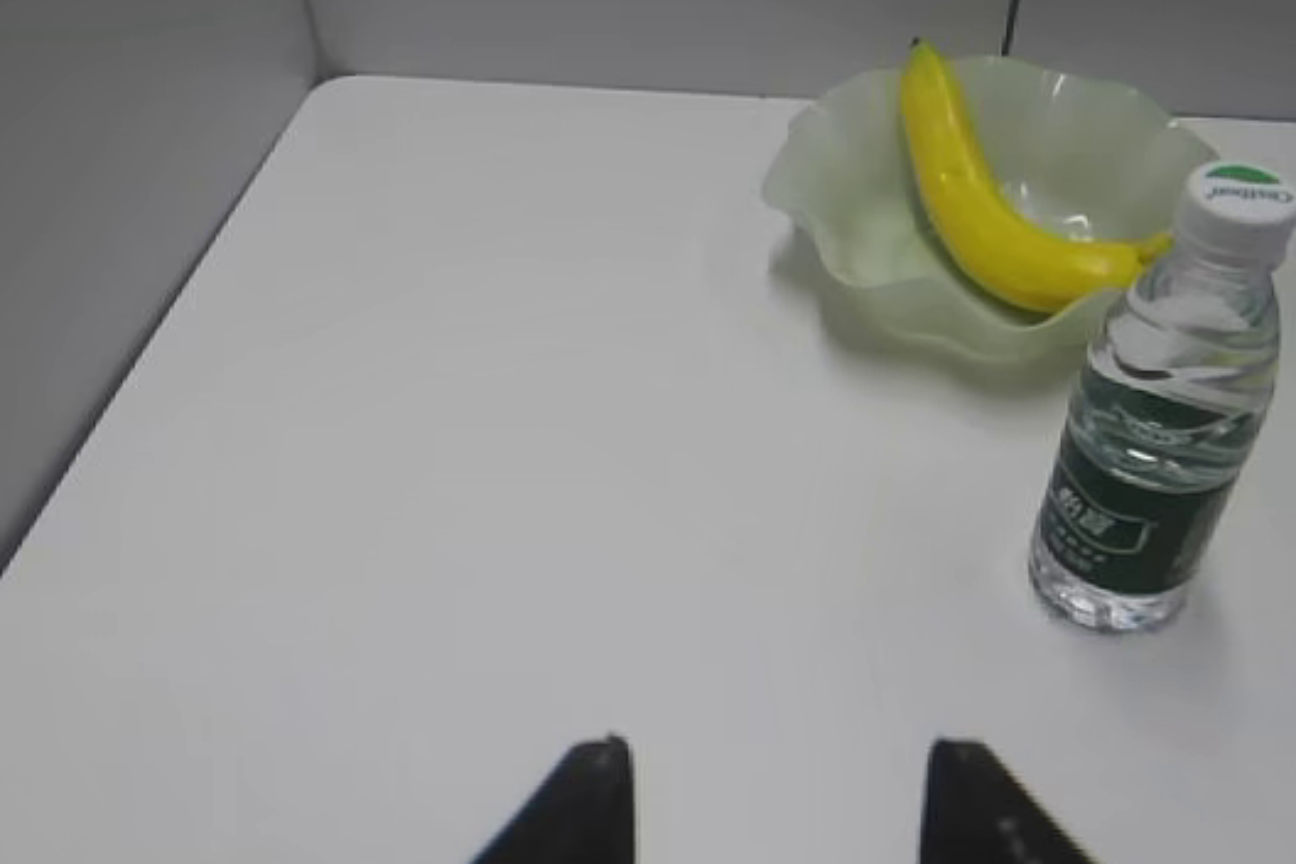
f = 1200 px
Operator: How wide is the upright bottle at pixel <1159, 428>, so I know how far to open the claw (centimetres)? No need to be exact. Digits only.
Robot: 6
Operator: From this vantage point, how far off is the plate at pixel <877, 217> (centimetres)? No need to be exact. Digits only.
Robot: 61
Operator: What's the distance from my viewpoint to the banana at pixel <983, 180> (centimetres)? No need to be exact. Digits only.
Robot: 57
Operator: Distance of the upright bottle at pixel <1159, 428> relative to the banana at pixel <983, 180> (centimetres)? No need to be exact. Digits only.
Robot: 24
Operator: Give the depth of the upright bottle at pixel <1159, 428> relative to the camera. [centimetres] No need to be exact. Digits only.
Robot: 37
